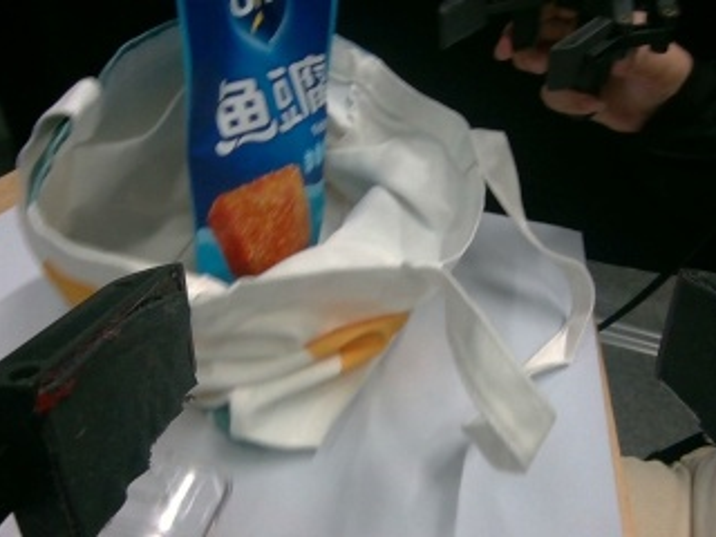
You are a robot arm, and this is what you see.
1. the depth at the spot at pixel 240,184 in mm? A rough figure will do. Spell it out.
Two hundred eighty-three millimetres
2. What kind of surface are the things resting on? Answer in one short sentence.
They are resting on a white tabletop with a light wood-coloured edge.
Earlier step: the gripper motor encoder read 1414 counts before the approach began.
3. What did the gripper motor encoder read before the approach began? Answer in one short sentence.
The gripper motor encoder read 1414 counts.
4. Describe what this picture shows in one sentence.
A blue snack packet stands in the mouth of a white cloth bag on a table, with dark gripper jaws at the edges and a person's hand holding a black device in the background.
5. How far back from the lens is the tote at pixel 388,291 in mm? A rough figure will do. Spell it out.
Two hundred sixty-two millimetres
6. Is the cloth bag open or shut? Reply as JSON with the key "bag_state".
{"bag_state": "open"}
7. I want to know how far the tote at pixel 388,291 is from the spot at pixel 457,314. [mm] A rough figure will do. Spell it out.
Sixty-one millimetres
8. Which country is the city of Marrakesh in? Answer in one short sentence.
Marrakesh is in Morocco.
